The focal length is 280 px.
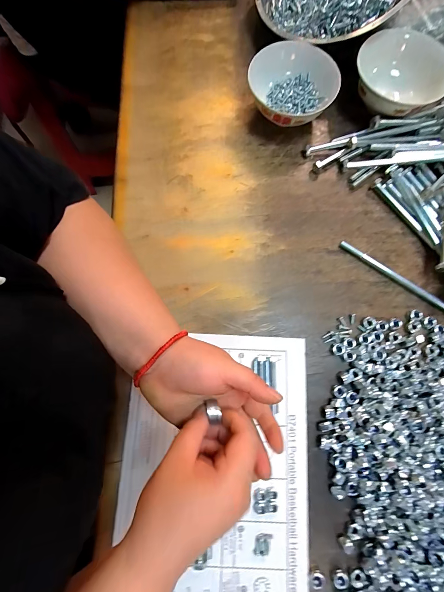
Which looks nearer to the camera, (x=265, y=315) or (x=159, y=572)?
(x=159, y=572)

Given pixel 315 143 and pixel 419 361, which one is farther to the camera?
pixel 315 143

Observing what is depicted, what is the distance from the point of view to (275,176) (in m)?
0.438

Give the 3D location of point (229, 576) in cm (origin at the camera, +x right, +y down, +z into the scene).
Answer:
(0.8, 32.1, 31.8)

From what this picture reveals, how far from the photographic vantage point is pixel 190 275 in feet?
1.303

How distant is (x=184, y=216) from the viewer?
419 mm

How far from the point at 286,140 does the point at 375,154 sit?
0.140m

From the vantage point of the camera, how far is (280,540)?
0.326m

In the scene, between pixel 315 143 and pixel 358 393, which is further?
pixel 315 143

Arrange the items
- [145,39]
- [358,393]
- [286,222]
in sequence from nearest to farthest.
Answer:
[358,393] < [286,222] < [145,39]

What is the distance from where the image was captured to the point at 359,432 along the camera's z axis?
0.336 m

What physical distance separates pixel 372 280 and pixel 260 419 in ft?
0.867

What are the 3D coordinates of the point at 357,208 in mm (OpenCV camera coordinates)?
(208, -133, 427)

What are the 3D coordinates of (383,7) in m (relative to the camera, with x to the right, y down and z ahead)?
(0.250, -0.445, 0.430)

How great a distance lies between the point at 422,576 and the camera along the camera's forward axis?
11.64 inches

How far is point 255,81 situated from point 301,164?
144mm

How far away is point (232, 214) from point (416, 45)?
38.7 centimetres

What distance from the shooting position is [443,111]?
16.72 inches

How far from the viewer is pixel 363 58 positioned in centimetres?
42.3

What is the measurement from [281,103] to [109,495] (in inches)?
23.20

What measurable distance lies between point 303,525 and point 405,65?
26.58 inches

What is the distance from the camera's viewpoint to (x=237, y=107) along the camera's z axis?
456 mm

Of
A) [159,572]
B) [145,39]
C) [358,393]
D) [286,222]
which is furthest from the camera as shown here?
[145,39]
